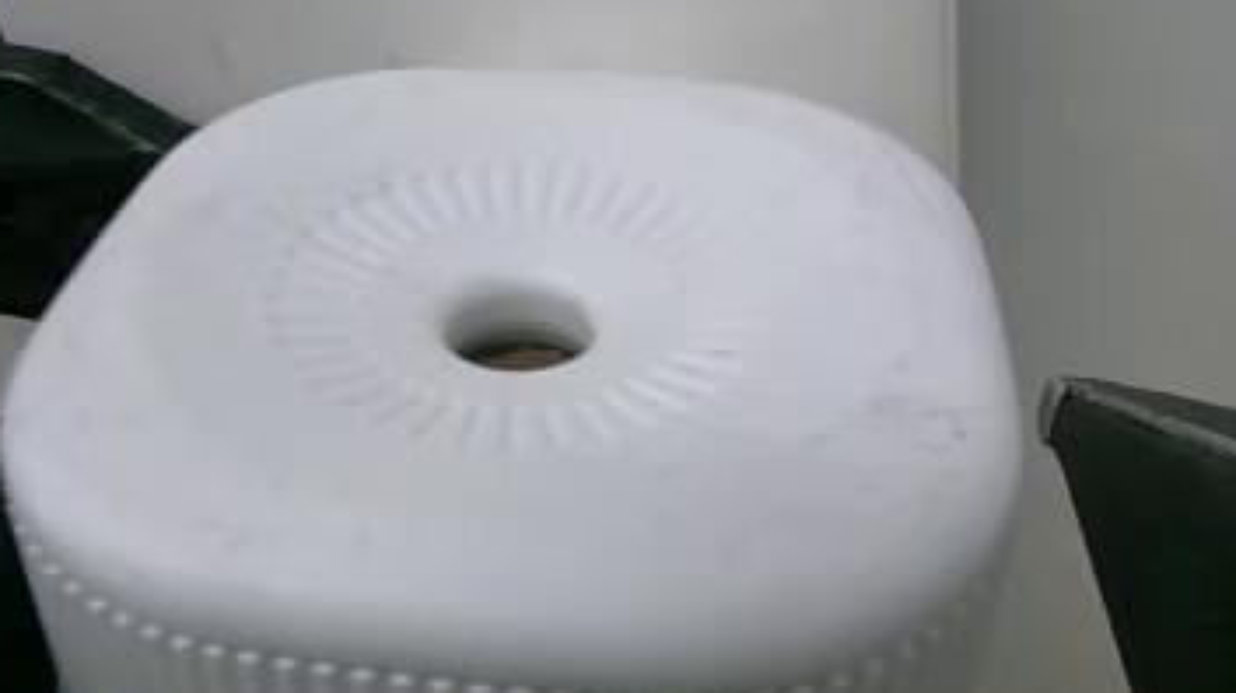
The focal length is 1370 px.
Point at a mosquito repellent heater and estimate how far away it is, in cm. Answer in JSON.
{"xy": [516, 628], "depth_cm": 6.3}
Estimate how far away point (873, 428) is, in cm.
7.4
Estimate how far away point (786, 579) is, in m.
0.07
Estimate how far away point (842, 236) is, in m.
0.09
